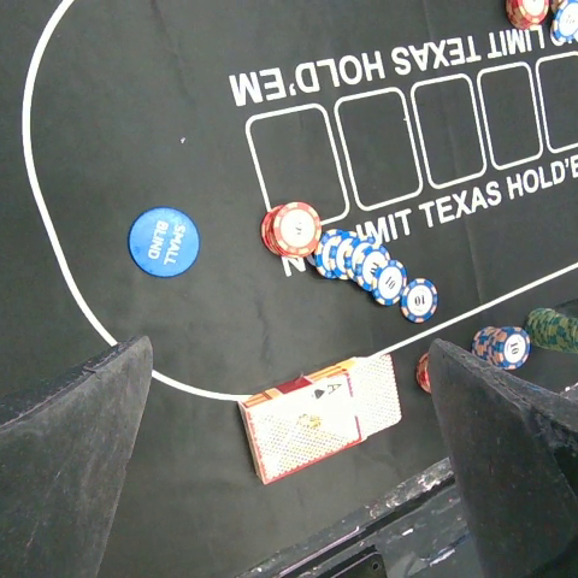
the blue disc located at (163, 235) horizontal side vs hand = left
the blue disc located at (163, 235) forward distance from tips along the approach axis (mm) = 163
